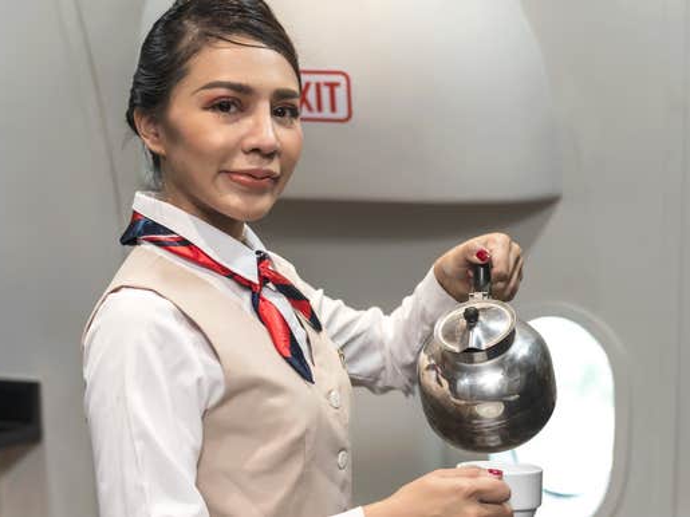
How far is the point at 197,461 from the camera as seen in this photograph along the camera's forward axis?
3.73ft

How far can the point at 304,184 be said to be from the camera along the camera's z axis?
1.79 meters

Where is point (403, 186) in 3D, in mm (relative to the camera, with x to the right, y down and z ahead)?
(79, -96, 1734)

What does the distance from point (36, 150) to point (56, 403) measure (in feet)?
1.43

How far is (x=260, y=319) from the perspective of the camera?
4.01 feet

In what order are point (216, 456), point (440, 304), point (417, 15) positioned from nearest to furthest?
point (216, 456), point (440, 304), point (417, 15)

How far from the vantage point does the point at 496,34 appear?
5.57ft

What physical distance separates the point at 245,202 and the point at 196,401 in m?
0.19

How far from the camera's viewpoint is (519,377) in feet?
3.79

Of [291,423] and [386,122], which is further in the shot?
[386,122]

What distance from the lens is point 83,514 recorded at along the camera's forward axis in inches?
85.6

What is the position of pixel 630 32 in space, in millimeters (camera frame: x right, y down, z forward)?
(368, -291, 1679)

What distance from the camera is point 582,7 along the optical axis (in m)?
1.70

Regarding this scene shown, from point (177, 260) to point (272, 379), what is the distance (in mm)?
146

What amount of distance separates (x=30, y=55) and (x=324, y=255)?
553 millimetres

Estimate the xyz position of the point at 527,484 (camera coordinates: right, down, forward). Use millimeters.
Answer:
(175, 217, 1251)

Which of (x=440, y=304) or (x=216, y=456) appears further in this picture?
(x=440, y=304)

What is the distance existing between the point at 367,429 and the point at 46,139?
68 centimetres

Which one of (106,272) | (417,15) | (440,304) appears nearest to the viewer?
(440,304)

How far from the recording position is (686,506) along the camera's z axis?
5.76 feet

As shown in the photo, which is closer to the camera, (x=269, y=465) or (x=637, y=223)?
(x=269, y=465)

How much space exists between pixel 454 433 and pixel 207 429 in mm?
222

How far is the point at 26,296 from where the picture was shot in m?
2.15
